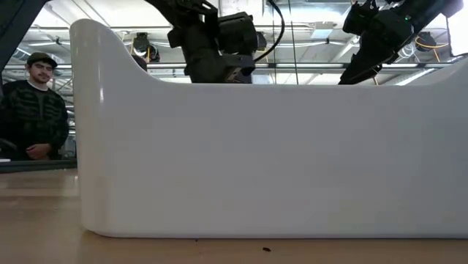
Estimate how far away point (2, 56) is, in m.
0.394
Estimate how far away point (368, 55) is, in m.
0.391
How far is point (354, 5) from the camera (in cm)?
41.2
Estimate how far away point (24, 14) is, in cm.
39.8
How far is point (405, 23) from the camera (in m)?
0.330
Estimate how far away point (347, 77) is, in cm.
40.5
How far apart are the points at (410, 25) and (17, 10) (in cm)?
59.7
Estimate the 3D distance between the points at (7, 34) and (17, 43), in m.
0.025
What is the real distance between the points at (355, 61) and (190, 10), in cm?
29.1
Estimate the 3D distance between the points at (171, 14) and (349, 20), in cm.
31.6
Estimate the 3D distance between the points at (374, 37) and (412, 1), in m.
0.099
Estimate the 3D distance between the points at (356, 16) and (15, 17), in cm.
56.9
